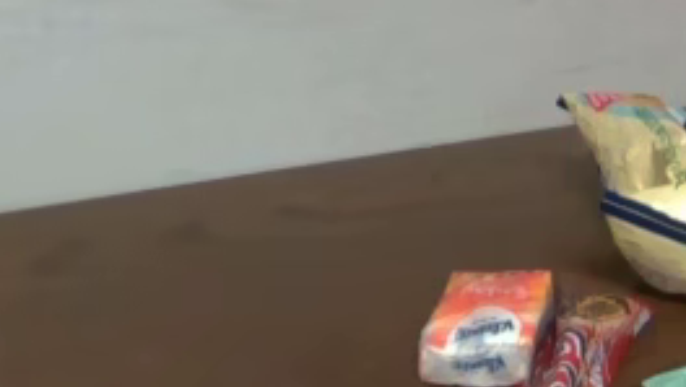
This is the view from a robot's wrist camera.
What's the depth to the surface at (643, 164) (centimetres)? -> About 50.3 centimetres
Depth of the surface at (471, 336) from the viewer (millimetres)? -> About 389 millimetres
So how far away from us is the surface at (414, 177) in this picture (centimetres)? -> About 62.4 centimetres
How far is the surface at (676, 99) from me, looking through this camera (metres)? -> About 0.744 metres
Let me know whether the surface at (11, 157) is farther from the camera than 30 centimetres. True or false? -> True
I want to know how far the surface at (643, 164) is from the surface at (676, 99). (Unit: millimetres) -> About 271 millimetres
